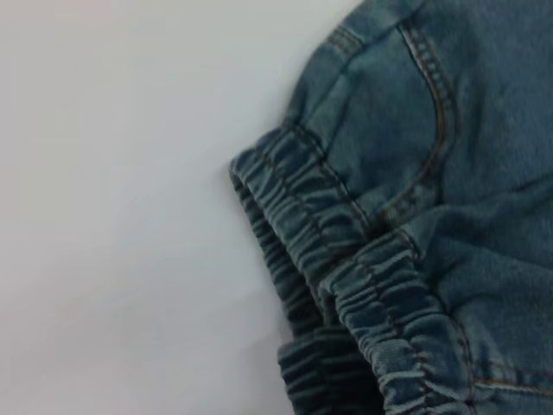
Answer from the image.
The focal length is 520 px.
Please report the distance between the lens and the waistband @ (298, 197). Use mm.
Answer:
265 mm
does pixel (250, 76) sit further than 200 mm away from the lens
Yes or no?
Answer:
yes
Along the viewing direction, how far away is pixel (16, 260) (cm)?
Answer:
30.3 cm
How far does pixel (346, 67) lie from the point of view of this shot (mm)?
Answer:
276 mm
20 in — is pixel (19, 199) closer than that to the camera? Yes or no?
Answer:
yes
